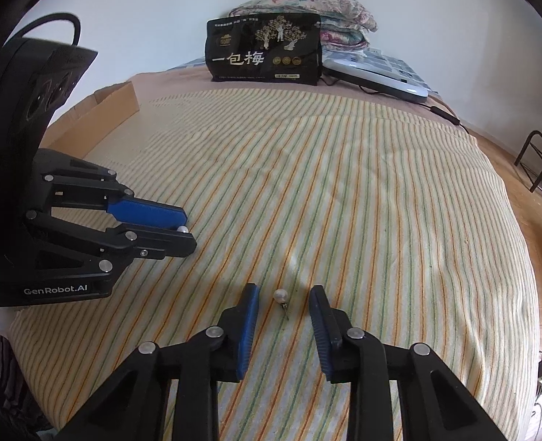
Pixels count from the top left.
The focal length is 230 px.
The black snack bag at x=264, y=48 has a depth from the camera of 0.34m.
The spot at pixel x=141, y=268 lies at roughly 0.13m from the camera.
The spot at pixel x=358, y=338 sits 0.07m from the camera.
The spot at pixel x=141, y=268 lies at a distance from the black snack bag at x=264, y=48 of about 0.42m.
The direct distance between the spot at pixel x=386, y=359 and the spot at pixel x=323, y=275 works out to 0.07m.
